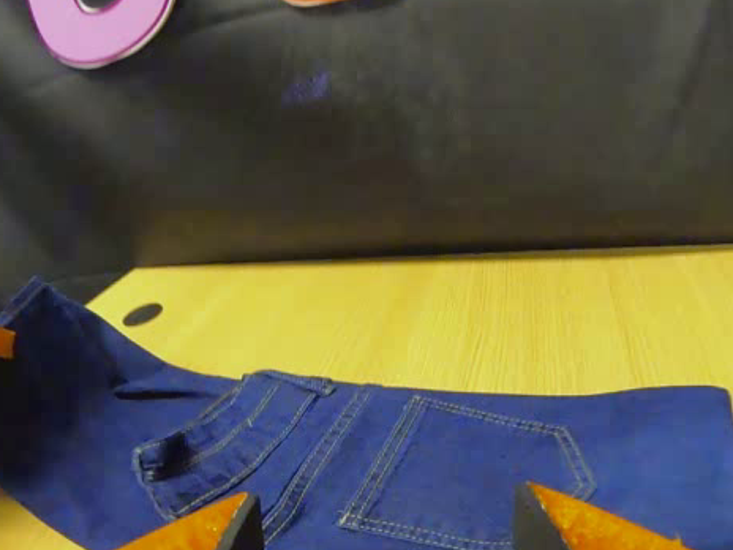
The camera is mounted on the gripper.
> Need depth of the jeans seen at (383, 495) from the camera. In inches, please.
10.1
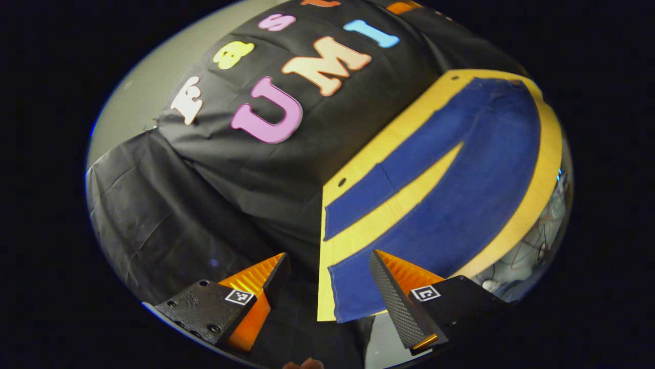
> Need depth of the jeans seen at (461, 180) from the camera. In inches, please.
10.3
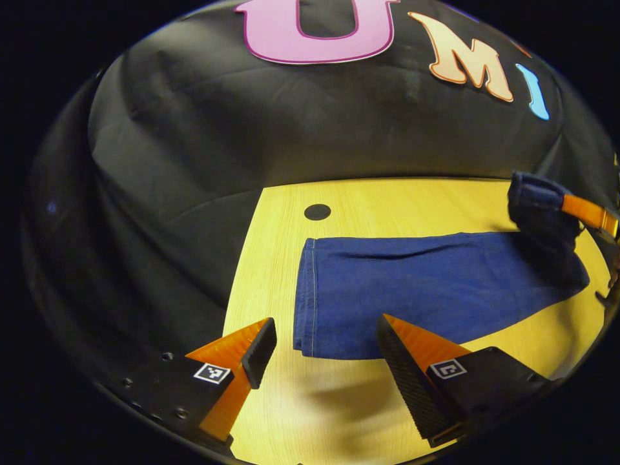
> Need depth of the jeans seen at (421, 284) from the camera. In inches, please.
9.4
